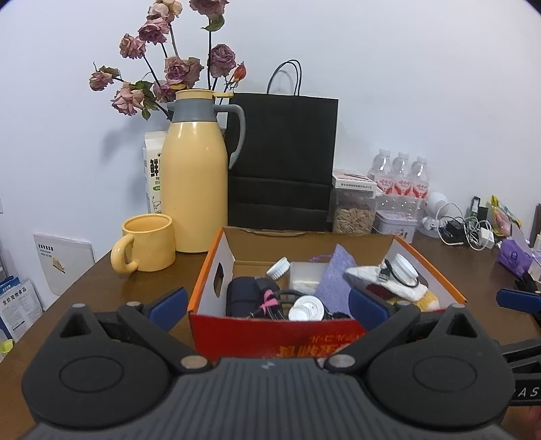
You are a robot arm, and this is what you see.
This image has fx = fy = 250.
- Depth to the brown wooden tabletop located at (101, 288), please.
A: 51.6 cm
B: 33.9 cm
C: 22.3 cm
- B: 33.9 cm
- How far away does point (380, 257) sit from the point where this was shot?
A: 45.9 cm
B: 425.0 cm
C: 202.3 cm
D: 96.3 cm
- A: 45.9 cm
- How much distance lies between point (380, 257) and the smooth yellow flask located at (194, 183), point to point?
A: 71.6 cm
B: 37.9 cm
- B: 37.9 cm
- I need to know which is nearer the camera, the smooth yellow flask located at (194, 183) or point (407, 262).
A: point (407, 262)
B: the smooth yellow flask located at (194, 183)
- A: point (407, 262)
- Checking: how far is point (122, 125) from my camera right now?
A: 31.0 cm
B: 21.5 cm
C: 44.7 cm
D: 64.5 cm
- D: 64.5 cm
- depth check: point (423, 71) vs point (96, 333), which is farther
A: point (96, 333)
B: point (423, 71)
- B: point (423, 71)
